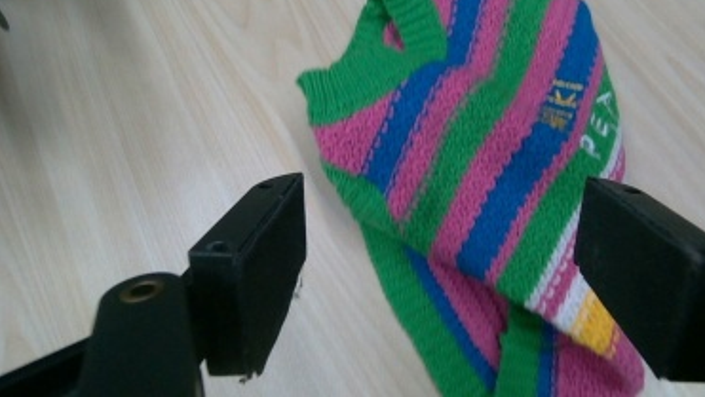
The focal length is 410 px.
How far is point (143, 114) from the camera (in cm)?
22.8
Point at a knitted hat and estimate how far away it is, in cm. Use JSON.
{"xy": [464, 116], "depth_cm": 16.9}
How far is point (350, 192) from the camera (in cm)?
17.2
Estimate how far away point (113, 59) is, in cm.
24.0
